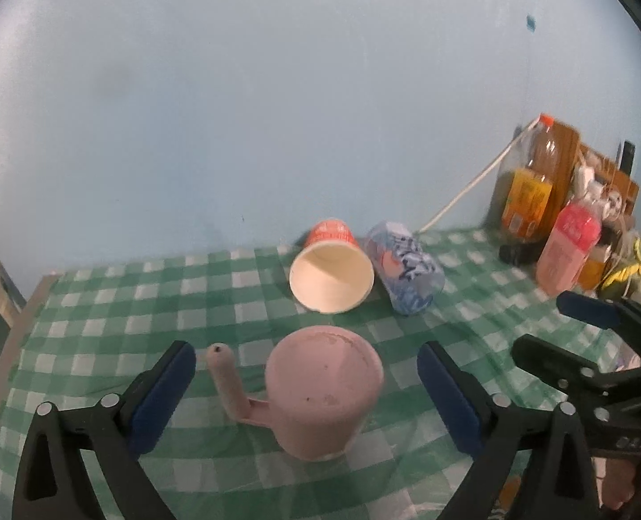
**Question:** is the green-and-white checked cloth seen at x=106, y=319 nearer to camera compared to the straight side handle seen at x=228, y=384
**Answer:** No.

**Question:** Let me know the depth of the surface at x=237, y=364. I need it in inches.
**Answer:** About 9.6 in.

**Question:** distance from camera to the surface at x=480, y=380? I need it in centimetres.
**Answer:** About 23.2 cm.

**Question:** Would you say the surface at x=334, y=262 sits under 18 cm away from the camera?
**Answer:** No.

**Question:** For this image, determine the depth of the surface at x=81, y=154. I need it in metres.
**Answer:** About 0.245 m.

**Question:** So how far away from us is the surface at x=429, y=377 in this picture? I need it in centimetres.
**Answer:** About 9.7 cm.

